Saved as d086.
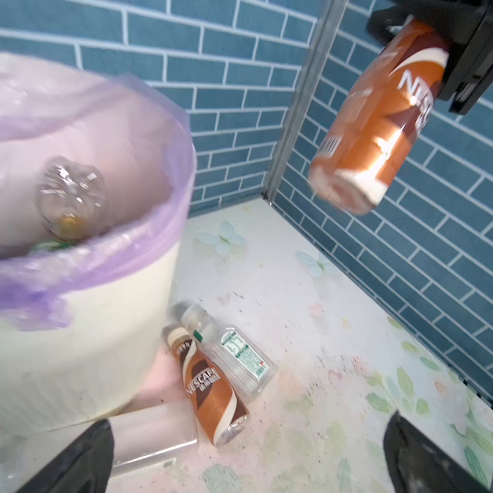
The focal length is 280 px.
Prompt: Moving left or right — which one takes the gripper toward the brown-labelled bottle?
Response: Right

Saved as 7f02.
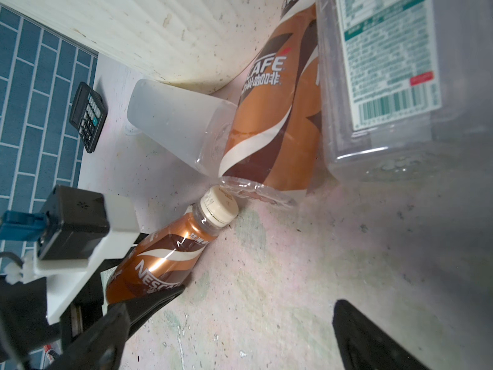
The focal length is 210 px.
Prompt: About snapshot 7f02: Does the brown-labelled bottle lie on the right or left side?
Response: Left

